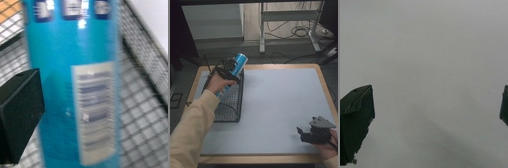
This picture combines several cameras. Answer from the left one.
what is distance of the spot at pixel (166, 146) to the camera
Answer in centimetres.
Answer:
Approx. 19.5 centimetres.
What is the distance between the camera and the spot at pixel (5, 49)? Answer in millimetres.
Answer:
Approx. 266 millimetres.
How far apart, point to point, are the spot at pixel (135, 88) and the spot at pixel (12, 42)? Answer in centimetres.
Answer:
Approx. 17.2 centimetres.
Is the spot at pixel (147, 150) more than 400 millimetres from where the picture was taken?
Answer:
Nope.
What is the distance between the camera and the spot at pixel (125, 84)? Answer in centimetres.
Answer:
Approx. 21.6 centimetres.
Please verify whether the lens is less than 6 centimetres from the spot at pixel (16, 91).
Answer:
Nope.
